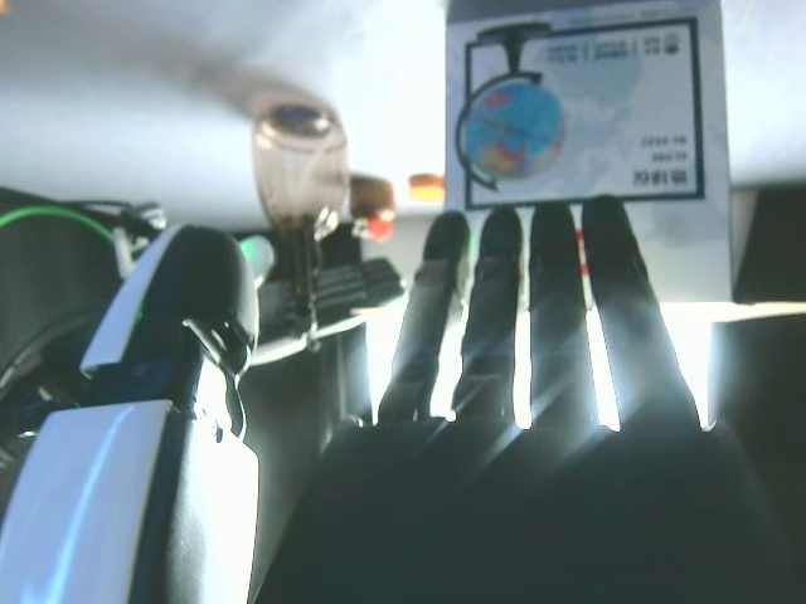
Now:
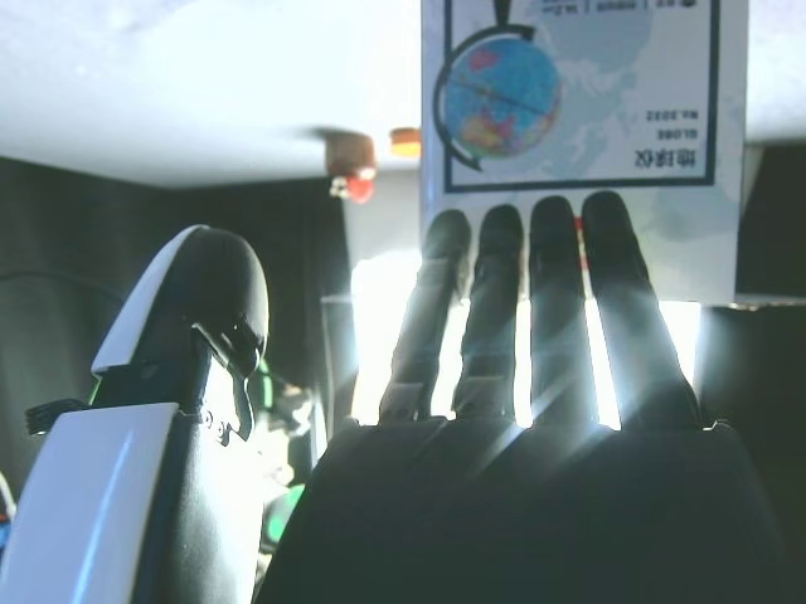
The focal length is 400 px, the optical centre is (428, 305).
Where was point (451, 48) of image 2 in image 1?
[471, 92]
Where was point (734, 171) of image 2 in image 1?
[723, 187]
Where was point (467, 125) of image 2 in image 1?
[485, 153]
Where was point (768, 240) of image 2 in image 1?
[774, 278]
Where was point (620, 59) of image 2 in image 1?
[615, 97]
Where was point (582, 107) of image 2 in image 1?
[585, 136]
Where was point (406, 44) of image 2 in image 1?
[428, 95]
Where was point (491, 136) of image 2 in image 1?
[506, 162]
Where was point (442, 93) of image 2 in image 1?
[463, 129]
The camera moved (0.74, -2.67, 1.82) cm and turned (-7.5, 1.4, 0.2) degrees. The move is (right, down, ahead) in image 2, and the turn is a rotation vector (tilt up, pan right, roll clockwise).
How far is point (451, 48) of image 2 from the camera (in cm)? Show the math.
Match in image 1: (471, 92)
Lens distortion: small
With the camera's turn undone = (471, 92) rotated by (7.5, -1.4, -0.2) degrees = (463, 20)
Shift in y = 20 - 48 = -28 px
Pixels from centre = 20 - 305 = -285 px
Depth = (focal length * move down - pixels from centre * move ahead) / shift = (400 * (-2.67) - (-285) * 1.82) / (-28) = (-1068 - (-518.7)) / (-28) = -549.3 / (-28) = 19.6 cm
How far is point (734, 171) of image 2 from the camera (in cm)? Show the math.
Match in image 1: (723, 187)
Lens distortion: too large to triangulate
Estimated depth: about 17.6 cm
